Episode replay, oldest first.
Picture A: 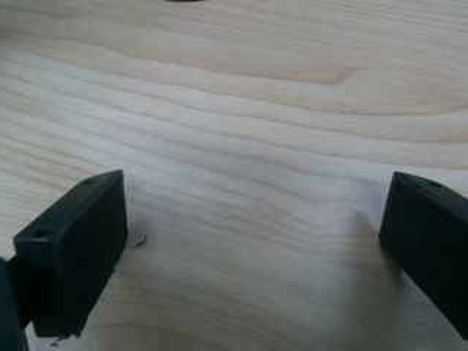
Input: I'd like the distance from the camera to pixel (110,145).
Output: 4.6 inches
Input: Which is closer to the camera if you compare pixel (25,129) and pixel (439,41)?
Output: Pixel (25,129)
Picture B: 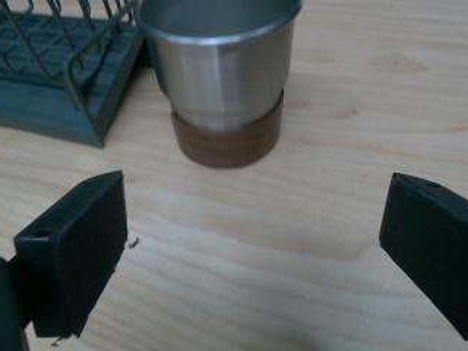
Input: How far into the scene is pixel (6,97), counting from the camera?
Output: 8.5 inches
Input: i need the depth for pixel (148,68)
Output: 10.2 inches
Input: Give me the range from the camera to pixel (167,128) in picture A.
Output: 4.8 inches
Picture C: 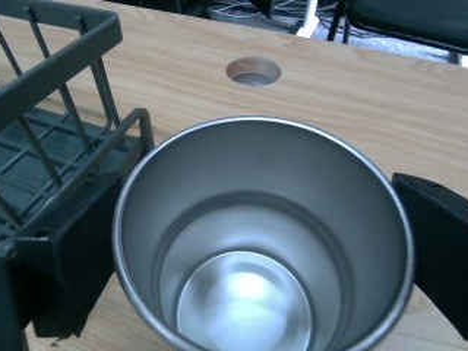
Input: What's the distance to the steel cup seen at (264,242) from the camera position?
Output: 4.7 inches
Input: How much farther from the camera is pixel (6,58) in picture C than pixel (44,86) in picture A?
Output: 6.5 inches
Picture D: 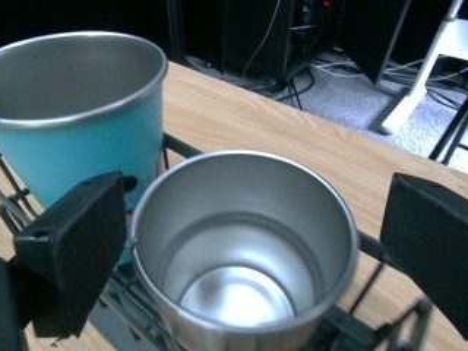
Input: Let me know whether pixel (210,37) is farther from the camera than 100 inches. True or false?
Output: False
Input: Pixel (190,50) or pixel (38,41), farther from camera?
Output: Pixel (190,50)
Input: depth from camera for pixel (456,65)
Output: 67.0 inches
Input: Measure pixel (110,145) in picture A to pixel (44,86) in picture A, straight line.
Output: 1.7 inches
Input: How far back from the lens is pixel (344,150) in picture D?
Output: 13.9 inches
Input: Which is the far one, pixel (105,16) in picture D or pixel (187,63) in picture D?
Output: Pixel (187,63) in picture D
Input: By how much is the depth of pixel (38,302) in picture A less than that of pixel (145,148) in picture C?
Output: 4.2 inches
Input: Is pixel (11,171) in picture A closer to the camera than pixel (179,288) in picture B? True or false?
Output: True
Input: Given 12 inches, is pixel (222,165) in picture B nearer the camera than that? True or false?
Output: True
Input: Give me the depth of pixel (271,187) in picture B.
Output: 7.1 inches
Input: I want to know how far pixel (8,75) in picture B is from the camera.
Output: 8.6 inches
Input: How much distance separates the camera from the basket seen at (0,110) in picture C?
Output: 3.3 inches
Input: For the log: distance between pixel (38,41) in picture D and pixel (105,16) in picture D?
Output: 49.1 inches
